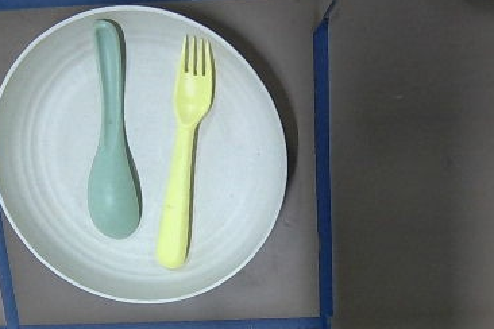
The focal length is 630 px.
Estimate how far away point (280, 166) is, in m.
0.433
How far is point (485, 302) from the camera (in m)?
0.466
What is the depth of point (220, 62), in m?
0.417
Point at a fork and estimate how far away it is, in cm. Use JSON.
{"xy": [193, 86], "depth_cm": 41.7}
